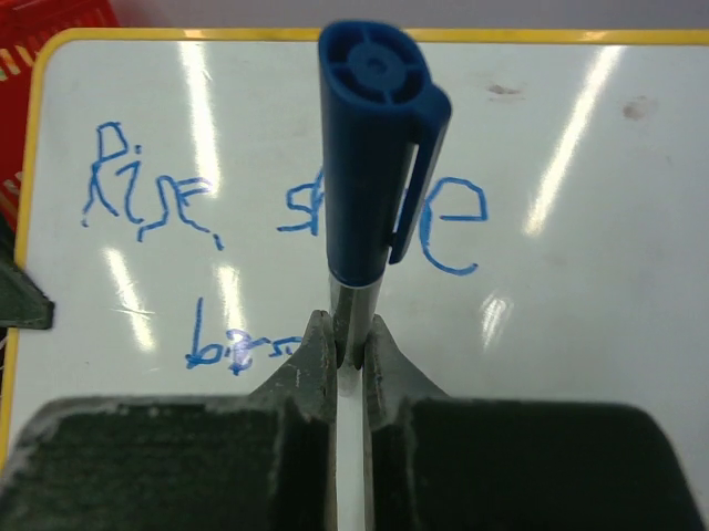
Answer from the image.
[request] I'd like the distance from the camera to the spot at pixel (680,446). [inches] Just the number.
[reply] 6.5
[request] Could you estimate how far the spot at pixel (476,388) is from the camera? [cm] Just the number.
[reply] 18.4
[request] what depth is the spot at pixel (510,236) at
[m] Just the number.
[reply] 0.187
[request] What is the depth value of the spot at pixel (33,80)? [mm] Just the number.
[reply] 239
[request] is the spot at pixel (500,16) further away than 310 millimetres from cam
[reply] Yes
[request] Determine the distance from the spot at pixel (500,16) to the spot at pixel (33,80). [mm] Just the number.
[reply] 386
